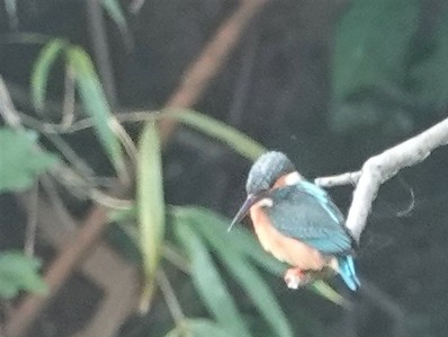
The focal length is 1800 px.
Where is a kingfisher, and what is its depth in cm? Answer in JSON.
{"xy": [297, 222], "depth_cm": 129.3}
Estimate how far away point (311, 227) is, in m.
1.29
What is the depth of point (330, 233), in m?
1.29
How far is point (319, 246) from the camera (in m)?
1.29
